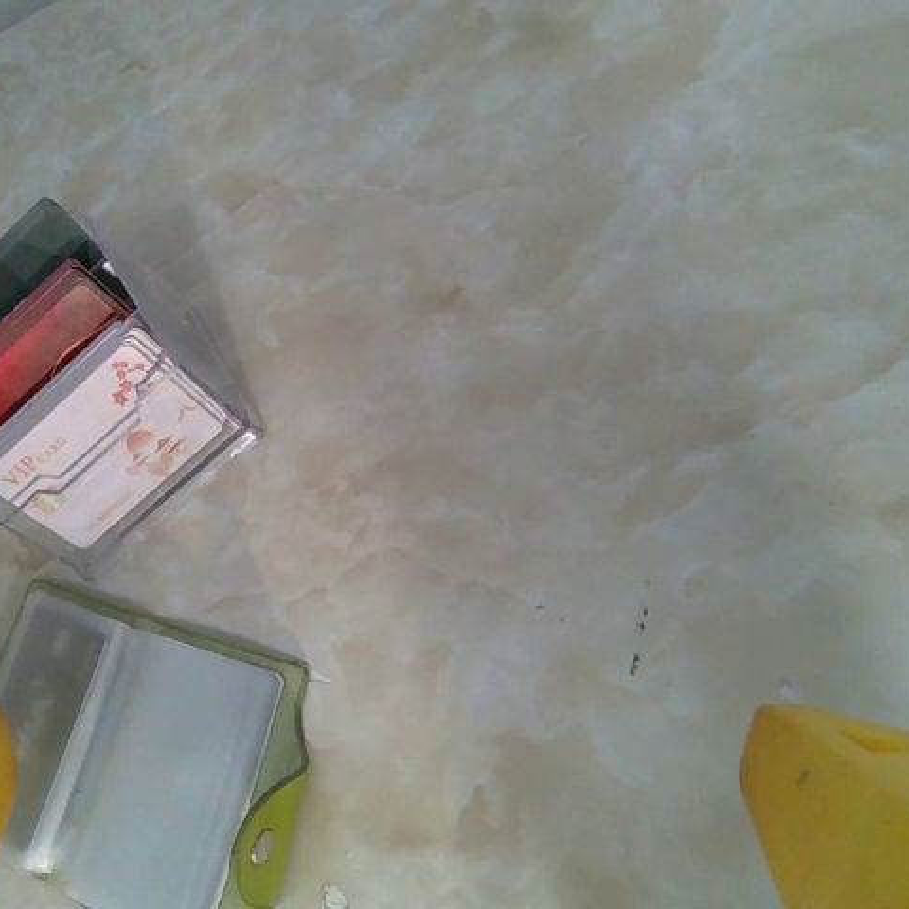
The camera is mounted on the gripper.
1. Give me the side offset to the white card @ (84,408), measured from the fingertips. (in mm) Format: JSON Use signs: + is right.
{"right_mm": -115}
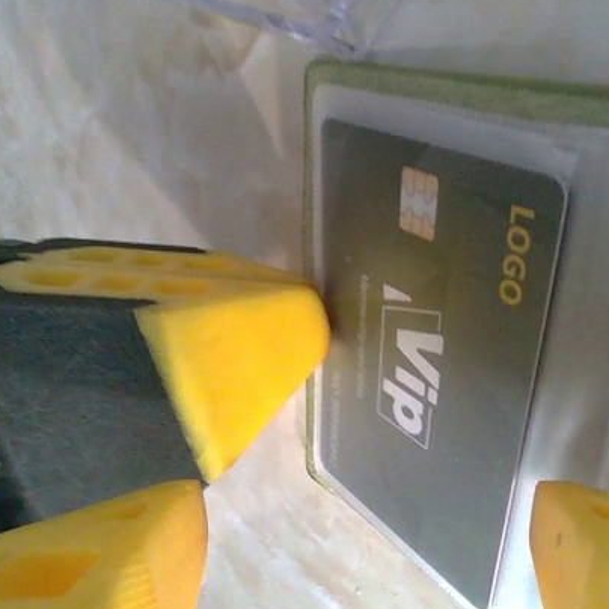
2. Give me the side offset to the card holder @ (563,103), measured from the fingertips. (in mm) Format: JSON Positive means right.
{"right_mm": 28}
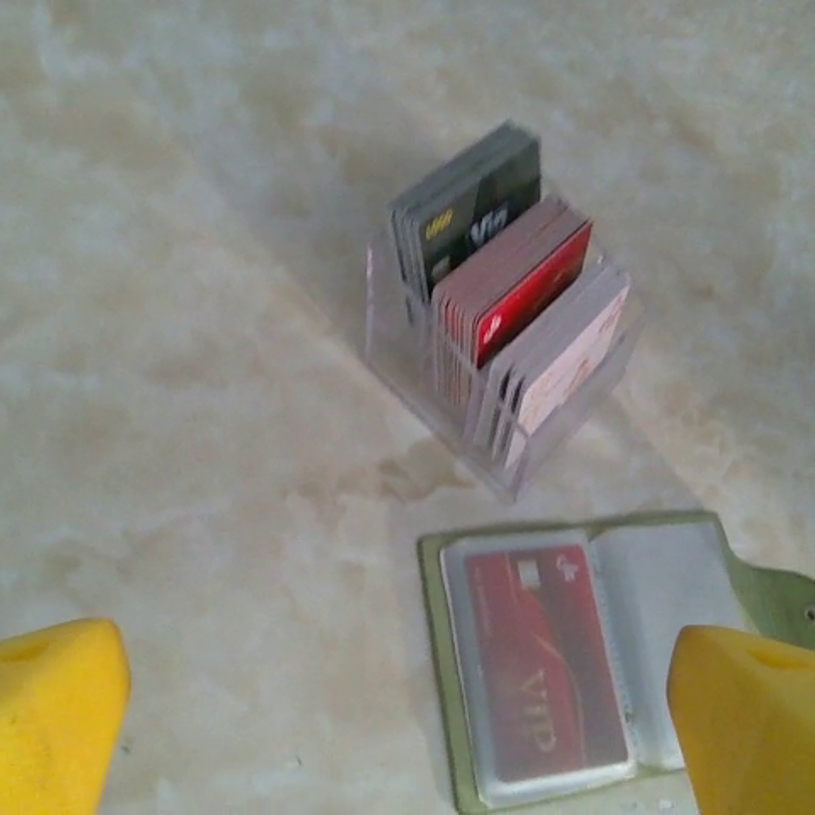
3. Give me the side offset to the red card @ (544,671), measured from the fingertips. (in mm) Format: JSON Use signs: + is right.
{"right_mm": 58}
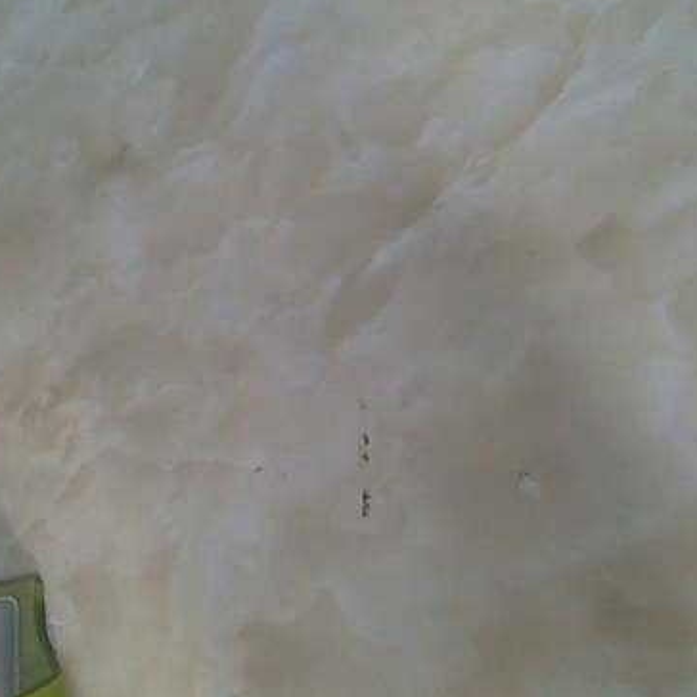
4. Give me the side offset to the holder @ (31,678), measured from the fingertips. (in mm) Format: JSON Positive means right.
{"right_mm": -90}
